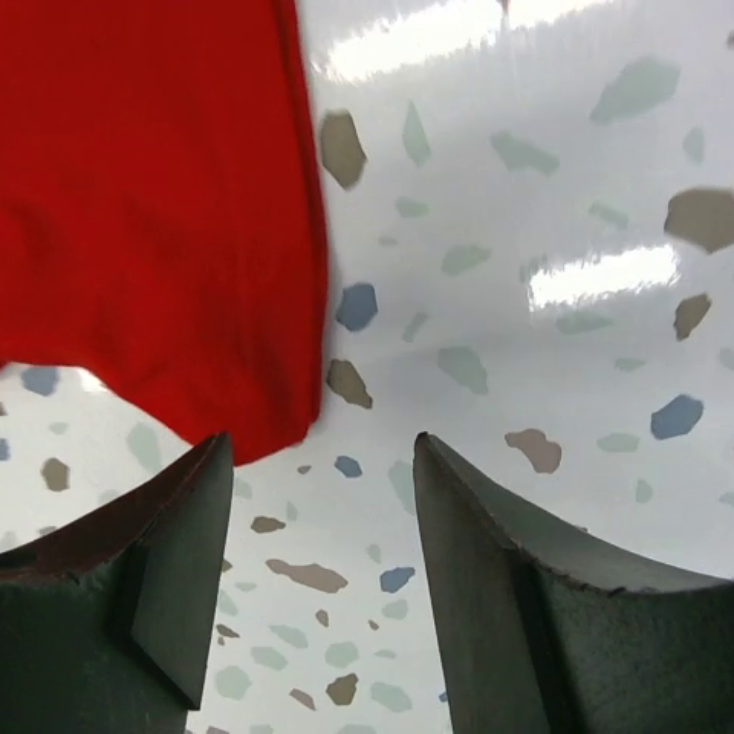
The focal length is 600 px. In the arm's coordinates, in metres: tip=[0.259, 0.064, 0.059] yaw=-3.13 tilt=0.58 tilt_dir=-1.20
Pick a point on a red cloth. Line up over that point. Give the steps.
Red cloth: at (68, 182)
Where the gripper would land: (356, 383)
Gap right in the image ≈ -0.088 m
Gap up in the image ≈ 0.061 m
Image right, in the arm's axes = (cos(yaw), sin(yaw)) = (cos(-3.13), sin(-3.13)) = (-1.000, -0.012)
Image up, in the arm's axes = (-sin(yaw), cos(yaw)) = (0.012, -1.000)
Move = gap right · image right + gap up · image up = -0.088 · (-1.000, -0.012) + 0.061 · (0.012, -1.000) = (0.089, -0.060) m
New position = tip + move = (0.259, 0.064) + (0.089, -0.060) = (0.348, 0.004) m
Length of the move = √(0.089² + (-0.060)²) = 0.107 m
Lined up before moving (within 0.02 m)? 0.107 ≥ 0.02, so no
